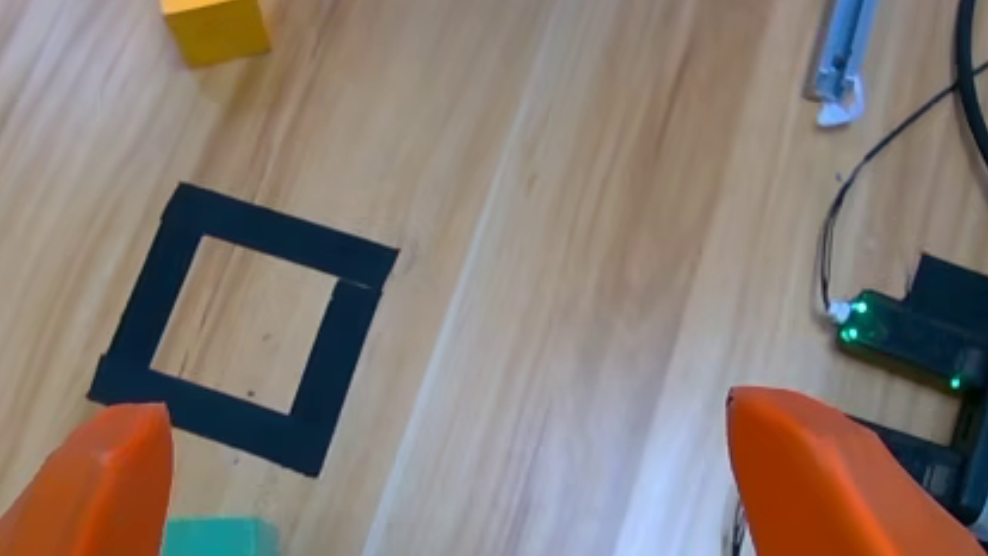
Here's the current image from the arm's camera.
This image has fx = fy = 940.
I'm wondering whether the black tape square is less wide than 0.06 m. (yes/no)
no

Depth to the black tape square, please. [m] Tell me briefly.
From the viewpoint of this photo, the black tape square is 0.379 m away.

